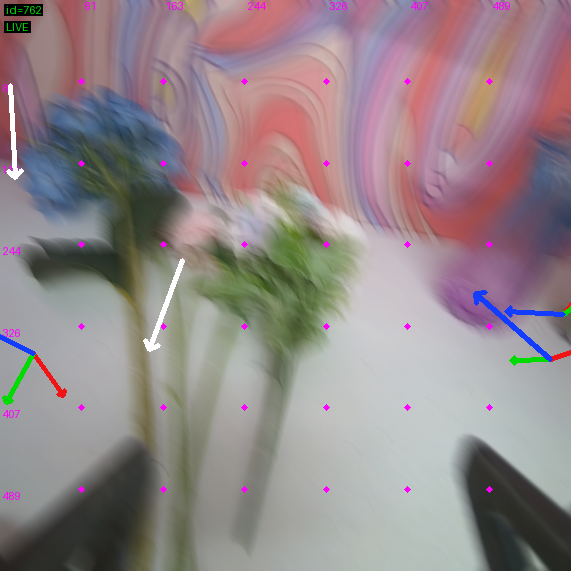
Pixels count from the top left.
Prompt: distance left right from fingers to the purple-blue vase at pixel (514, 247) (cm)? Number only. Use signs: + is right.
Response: 25.6

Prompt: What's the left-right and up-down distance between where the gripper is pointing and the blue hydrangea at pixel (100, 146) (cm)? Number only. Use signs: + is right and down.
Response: [-24.9, -4.8]

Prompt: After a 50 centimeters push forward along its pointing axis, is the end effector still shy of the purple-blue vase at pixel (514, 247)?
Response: nope

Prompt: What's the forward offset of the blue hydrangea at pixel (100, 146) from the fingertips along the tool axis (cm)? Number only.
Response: 36.4

